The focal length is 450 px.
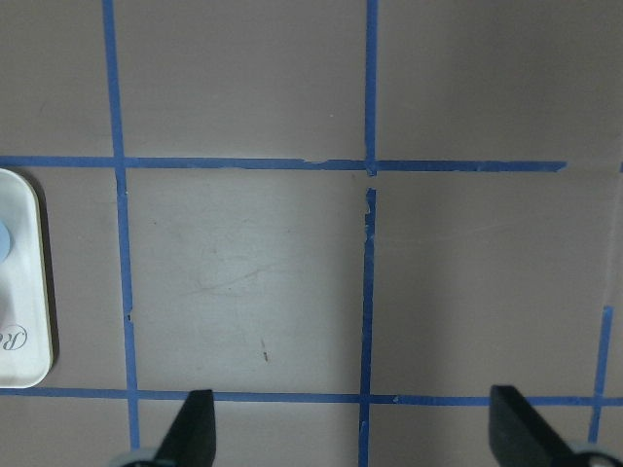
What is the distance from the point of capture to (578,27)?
16.00 inches

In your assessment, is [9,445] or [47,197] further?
[9,445]

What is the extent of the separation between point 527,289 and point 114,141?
0.426 m

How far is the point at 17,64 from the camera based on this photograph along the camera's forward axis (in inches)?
16.48

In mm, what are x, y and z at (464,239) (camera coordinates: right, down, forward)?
(147, 4, 440)

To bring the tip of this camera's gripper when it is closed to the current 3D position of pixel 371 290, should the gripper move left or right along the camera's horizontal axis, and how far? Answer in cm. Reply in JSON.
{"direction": "right", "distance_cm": 4.5}

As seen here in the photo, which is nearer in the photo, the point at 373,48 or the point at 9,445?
the point at 373,48

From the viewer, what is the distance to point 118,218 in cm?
44.1

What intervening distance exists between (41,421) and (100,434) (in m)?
0.064

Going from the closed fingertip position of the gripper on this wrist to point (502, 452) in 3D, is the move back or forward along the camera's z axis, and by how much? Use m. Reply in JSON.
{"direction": "back", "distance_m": 0.026}

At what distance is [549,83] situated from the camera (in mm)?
415

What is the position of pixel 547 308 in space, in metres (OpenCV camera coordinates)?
(0.233, 0.073, 0.450)

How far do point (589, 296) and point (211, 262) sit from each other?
376 millimetres

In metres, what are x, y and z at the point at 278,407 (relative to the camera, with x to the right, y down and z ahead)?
(-0.037, 0.179, 0.471)

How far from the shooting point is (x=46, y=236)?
44.5 cm

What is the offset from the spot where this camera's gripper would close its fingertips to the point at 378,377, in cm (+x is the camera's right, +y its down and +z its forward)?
(5.3, 8.9, 30.4)

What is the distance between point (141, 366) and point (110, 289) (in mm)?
86

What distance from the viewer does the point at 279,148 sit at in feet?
1.404

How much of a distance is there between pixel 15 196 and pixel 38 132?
2.59 inches

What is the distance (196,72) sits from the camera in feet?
1.371

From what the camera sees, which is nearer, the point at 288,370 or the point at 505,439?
the point at 505,439

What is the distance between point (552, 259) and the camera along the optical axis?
0.441m

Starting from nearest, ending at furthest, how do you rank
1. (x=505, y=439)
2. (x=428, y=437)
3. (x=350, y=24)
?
1. (x=505, y=439)
2. (x=350, y=24)
3. (x=428, y=437)

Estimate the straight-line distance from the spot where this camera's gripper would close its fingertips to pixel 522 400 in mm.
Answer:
57

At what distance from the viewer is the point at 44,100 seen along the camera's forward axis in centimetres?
42.4

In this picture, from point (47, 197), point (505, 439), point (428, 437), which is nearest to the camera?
point (505, 439)

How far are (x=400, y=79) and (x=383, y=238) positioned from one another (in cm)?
15.0
